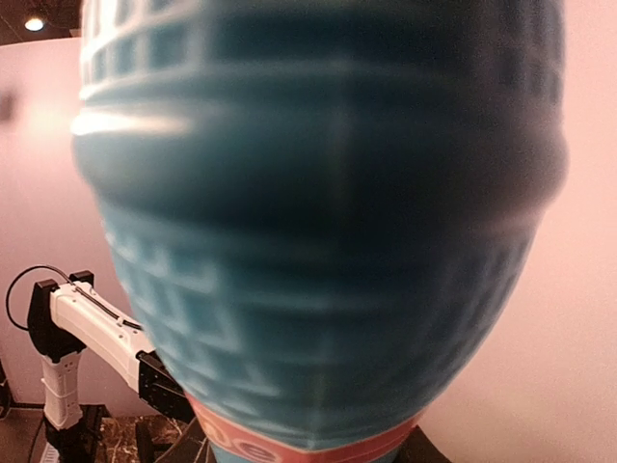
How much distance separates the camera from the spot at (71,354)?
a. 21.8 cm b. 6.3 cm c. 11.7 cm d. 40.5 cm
d. 40.5 cm

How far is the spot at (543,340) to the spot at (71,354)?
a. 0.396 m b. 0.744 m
b. 0.744 m

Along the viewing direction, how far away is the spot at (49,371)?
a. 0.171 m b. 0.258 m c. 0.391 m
c. 0.391 m

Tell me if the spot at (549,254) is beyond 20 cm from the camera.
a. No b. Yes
b. Yes

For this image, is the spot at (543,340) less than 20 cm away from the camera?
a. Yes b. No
b. No

